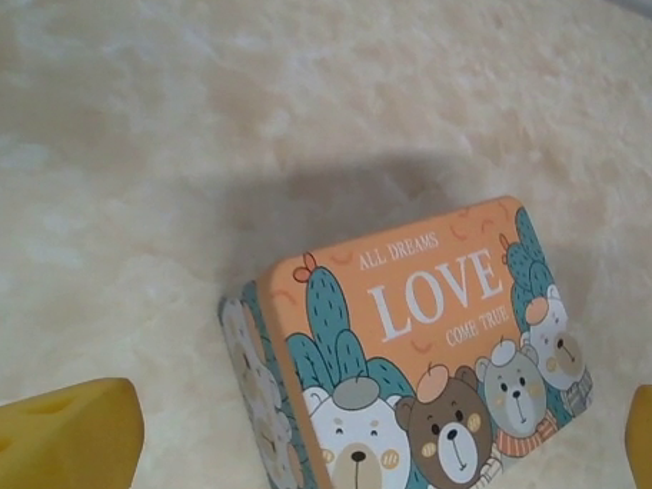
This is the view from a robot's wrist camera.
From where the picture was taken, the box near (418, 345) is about 26.4 cm away.
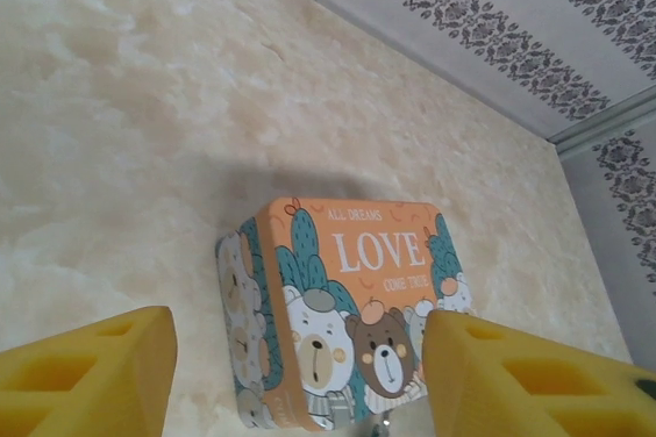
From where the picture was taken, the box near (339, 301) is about 27.0 cm away.
